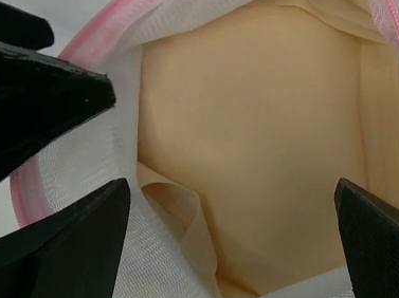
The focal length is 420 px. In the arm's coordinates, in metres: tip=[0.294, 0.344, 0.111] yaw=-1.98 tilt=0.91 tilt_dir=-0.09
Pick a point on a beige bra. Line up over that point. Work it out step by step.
Beige bra: at (277, 134)
Where the gripper would land: (242, 174)
Gap right in the picture ≈ 0.013 m
Gap up in the picture ≈ 0.015 m
Picture right, in the arm's axes = (cos(yaw), sin(yaw)) = (cos(-1.98), sin(-1.98)) = (-0.398, -0.917)
Picture up, in the arm's axes = (-sin(yaw), cos(yaw)) = (0.917, -0.398)
Move = gap right * picture right + gap up * picture up = 0.013 * (-0.398, -0.917) + 0.015 * (0.917, -0.398) = (0.009, -0.018) m
New position = tip + move = (0.294, 0.344) + (0.009, -0.018) = (0.303, 0.326) m
Length of the move = sqrt(0.009^2 + (-0.018)^2) = 0.02012 m
Lined up to begin with (within 0.02 m)? 0.02012 >= 0.02, so no
